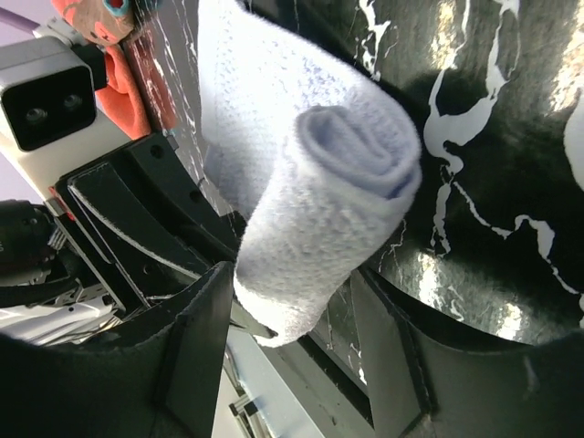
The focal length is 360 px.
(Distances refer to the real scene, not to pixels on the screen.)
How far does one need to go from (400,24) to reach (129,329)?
0.11m

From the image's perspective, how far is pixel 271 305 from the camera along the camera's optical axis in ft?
0.49

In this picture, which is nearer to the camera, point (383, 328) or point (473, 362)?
point (473, 362)

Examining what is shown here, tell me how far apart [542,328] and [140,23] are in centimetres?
41.2

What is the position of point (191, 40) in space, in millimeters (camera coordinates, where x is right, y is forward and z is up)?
(-76, 256, 132)

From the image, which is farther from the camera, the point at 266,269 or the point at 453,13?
the point at 266,269

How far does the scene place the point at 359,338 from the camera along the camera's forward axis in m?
0.13

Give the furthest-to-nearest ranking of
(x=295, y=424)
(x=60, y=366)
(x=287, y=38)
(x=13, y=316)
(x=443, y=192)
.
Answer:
(x=295, y=424) > (x=13, y=316) > (x=287, y=38) > (x=443, y=192) > (x=60, y=366)

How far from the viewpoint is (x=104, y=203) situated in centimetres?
17.4

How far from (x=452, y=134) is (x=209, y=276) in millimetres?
91

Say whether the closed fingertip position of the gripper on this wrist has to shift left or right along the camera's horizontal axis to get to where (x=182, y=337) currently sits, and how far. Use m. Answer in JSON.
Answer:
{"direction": "left", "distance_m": 0.024}

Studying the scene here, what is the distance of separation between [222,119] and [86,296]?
0.698 ft

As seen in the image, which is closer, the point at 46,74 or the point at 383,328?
the point at 383,328

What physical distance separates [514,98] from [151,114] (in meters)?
0.50

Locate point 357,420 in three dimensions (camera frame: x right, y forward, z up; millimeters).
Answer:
(47, 269, -150)

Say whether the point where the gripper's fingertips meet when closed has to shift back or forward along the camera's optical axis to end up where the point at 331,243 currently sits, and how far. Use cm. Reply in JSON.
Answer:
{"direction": "back", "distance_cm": 3.2}

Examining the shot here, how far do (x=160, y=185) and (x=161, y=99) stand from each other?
0.874 ft

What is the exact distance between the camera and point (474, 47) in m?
0.09

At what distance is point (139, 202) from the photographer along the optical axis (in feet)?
0.60

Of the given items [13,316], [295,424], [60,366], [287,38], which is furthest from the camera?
[295,424]

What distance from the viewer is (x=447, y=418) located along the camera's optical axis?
0.204ft

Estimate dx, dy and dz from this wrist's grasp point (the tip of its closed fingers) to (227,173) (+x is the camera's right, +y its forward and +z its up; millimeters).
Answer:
(-38, 60, 48)

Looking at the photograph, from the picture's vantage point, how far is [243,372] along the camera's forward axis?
2.465 ft

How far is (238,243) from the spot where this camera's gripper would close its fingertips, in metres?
0.05

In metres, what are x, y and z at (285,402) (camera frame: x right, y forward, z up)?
(-0.014, 0.484, -0.245)

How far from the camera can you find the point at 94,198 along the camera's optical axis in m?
0.17

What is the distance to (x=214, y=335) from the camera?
11.5cm
